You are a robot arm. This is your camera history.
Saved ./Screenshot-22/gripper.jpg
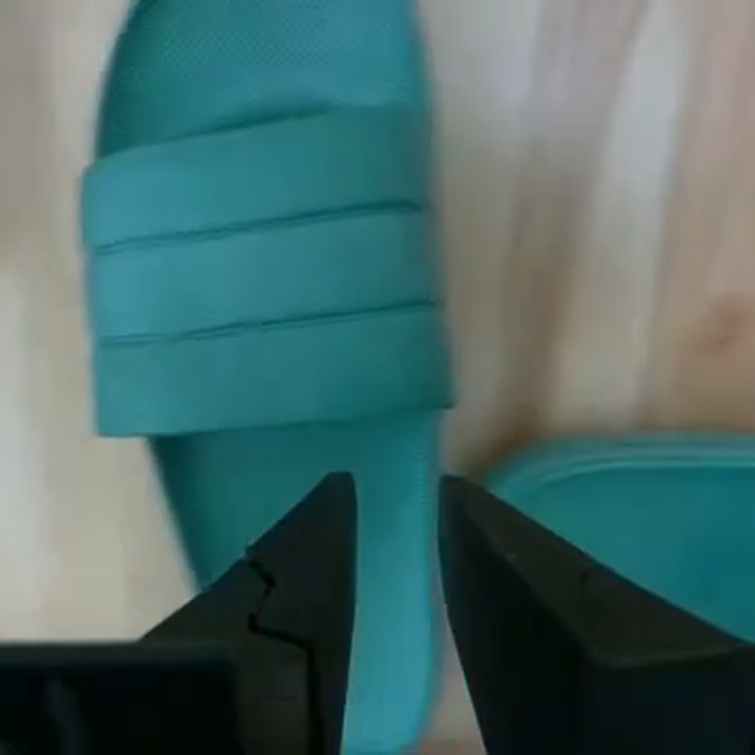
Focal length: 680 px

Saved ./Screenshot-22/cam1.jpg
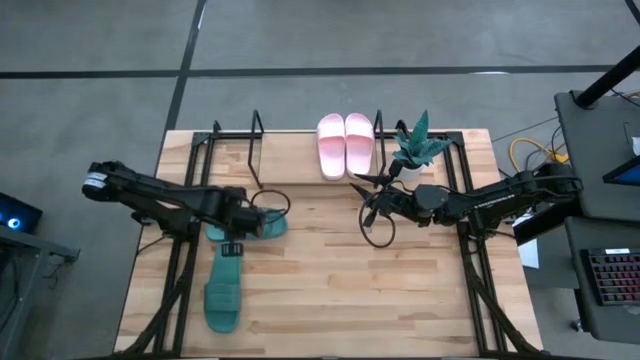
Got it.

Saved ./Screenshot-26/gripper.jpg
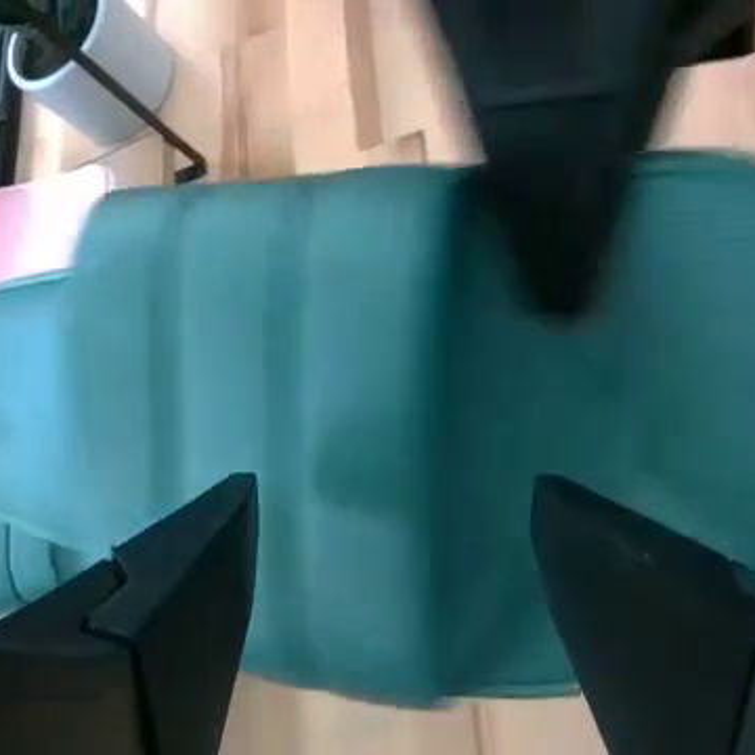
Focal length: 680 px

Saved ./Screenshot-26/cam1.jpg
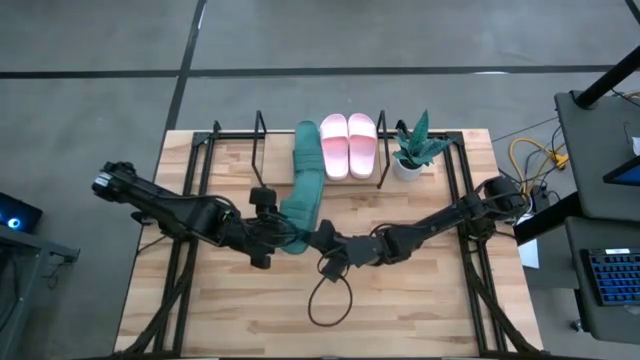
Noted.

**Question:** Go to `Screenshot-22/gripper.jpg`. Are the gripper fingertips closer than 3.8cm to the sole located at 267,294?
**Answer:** no

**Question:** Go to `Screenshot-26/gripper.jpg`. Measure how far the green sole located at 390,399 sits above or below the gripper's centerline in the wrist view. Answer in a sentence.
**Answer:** That's 1.5cm up, gripper frame.

